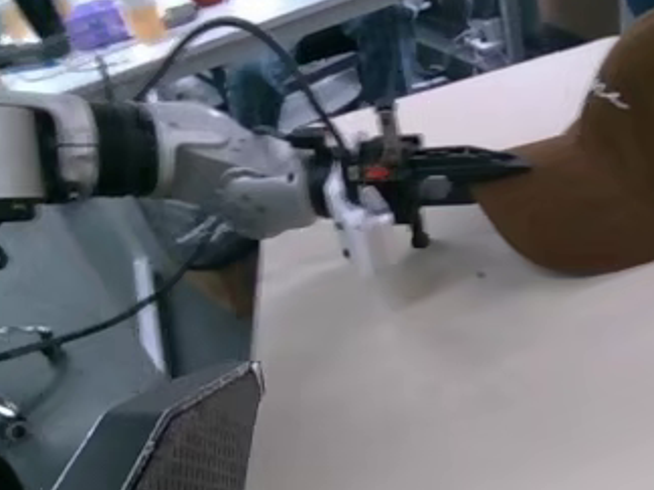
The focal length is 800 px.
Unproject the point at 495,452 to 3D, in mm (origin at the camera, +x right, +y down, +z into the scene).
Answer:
(86, 107, 395)

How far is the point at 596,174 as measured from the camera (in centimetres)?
48.3

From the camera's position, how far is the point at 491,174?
502 mm

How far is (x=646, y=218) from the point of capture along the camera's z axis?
1.573 ft

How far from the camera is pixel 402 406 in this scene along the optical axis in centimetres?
44.3

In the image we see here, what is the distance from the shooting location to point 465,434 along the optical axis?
16.20 inches

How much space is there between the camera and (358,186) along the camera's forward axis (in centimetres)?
52.0

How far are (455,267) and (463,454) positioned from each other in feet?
0.57

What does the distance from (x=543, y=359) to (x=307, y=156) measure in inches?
8.13

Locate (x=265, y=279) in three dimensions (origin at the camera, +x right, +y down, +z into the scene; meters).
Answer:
(-0.044, 0.026, 0.590)

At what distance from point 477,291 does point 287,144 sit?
0.519 feet

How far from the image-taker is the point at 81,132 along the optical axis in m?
0.48

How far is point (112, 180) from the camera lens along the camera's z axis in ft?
1.62

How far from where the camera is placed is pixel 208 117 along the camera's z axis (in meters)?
0.53

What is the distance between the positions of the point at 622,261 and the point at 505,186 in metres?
0.09

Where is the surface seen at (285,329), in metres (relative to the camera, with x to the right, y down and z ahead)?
(-0.026, 0.057, 0.530)
